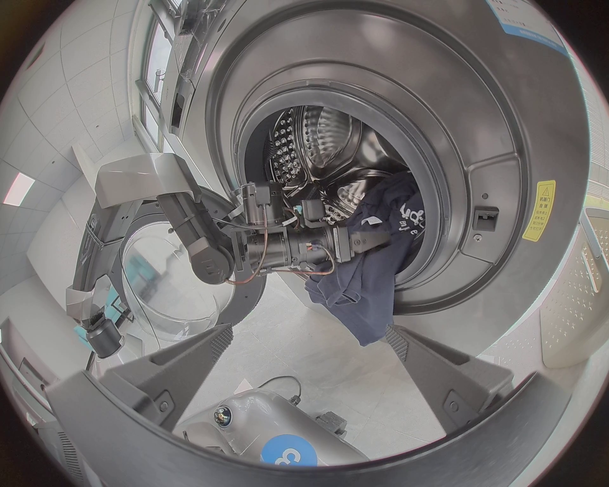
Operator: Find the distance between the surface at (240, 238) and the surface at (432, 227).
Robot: roughly 0.215 metres
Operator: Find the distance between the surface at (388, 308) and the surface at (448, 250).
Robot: roughly 0.141 metres
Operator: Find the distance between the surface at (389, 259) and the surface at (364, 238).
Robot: roughly 0.053 metres
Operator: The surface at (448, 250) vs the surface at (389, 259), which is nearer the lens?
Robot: That would be the surface at (448, 250).
